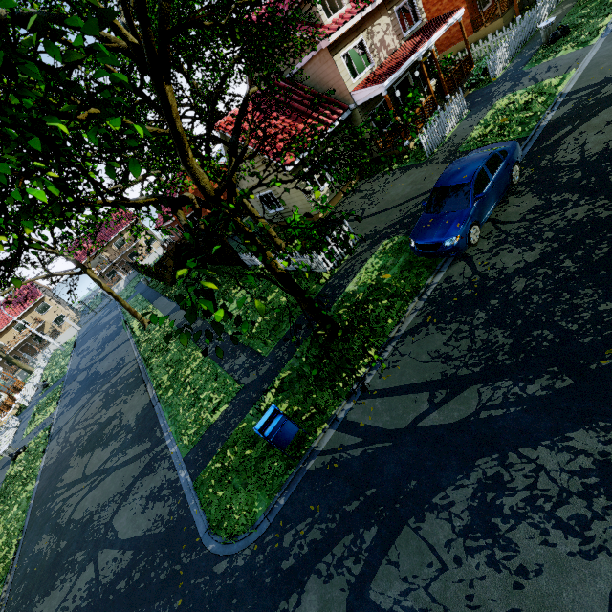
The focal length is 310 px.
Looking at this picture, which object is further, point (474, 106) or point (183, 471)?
point (474, 106)

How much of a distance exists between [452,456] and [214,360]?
32.2 feet

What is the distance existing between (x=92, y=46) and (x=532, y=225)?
947cm

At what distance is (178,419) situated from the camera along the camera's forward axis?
36.9 feet

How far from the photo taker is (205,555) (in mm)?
6738

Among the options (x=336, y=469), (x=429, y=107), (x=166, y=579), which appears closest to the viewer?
(x=336, y=469)

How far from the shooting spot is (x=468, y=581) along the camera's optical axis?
4.11 metres

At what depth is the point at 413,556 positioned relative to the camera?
4.64 metres

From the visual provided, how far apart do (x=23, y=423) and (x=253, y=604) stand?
29.6 metres

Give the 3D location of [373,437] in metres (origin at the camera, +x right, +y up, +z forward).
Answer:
(1.40, -2.73, 6.36)

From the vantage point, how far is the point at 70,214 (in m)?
2.13

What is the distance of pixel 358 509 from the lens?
556cm

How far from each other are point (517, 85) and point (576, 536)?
58.8 ft

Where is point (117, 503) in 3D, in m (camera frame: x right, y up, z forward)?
(-6.15, -6.43, 9.97)

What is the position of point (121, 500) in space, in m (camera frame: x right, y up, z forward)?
(-5.97, -6.31, 9.93)

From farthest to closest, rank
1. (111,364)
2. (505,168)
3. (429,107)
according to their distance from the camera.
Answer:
(111,364)
(429,107)
(505,168)

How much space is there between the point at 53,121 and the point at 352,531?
652cm

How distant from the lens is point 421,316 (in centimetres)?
795

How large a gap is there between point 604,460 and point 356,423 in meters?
4.01

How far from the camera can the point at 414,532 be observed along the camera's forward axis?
484cm

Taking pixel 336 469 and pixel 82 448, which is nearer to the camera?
pixel 336 469

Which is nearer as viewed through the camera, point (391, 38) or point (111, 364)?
point (391, 38)

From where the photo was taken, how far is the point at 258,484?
717 centimetres
